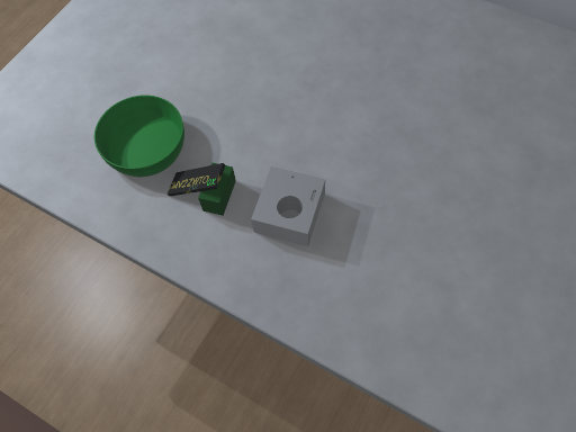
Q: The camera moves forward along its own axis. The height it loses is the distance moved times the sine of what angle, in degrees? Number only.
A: 63
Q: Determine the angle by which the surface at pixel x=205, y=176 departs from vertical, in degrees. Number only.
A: 55
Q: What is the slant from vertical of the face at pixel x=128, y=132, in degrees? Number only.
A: 90
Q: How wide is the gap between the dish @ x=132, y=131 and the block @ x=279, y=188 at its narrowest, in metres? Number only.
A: 0.160
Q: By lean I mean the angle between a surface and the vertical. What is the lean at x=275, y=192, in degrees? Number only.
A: 89
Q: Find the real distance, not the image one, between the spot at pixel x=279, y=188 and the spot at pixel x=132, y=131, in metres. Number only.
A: 0.302
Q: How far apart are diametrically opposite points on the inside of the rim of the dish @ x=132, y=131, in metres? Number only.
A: 0.144
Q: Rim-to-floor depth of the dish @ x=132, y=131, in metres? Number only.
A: 0.041
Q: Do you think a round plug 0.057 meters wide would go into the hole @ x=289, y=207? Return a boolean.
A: false
